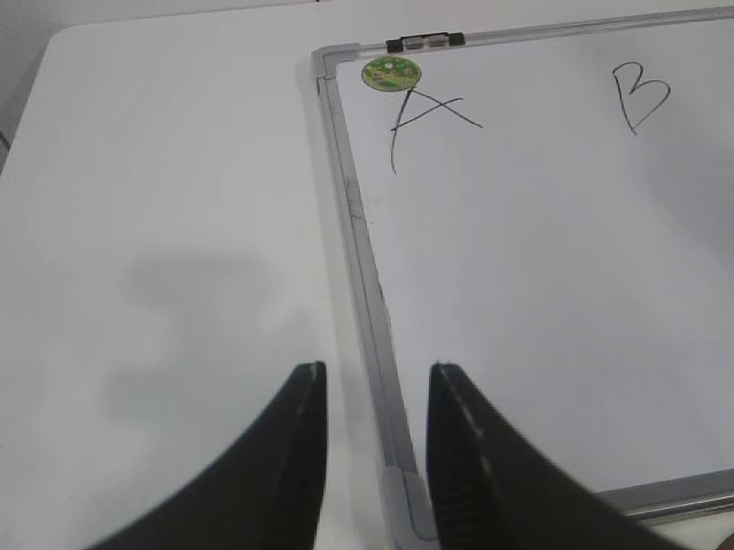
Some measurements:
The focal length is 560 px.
Query: depth of the spot at pixel (287, 177)
Result: 46.5 cm.
Query: depth of the white table at pixel (173, 229)
Result: 43.1 cm.
Query: depth of the spot at pixel (681, 108)
Result: 51.3 cm.
Query: depth of the spot at pixel (109, 499)
Result: 31.0 cm.
Query: depth of the spot at pixel (555, 243)
Result: 41.7 cm.
Query: depth of the spot at pixel (55, 387)
Result: 35.1 cm.
Query: Looking at this photo, what's the depth of the spot at pixel (16, 312)?
Result: 38.6 cm.
